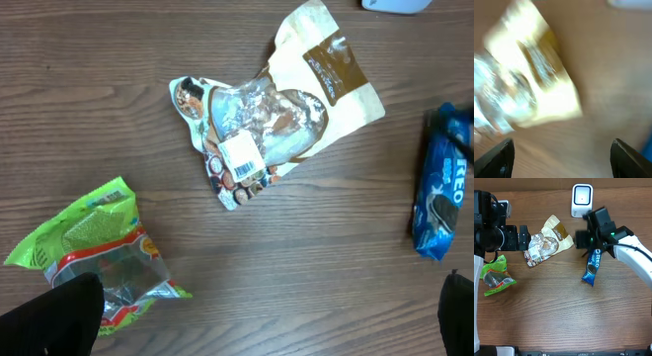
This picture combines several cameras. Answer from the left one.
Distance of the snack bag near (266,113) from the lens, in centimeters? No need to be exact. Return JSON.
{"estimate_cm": 34}

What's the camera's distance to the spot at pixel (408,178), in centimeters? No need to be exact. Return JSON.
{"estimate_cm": 40}

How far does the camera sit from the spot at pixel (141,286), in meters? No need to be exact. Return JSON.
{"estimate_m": 0.31}

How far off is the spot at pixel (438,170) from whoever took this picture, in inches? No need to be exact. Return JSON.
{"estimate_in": 14}

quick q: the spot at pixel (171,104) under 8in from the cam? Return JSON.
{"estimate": false}

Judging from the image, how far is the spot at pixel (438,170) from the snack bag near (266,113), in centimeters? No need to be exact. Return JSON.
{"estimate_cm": 22}

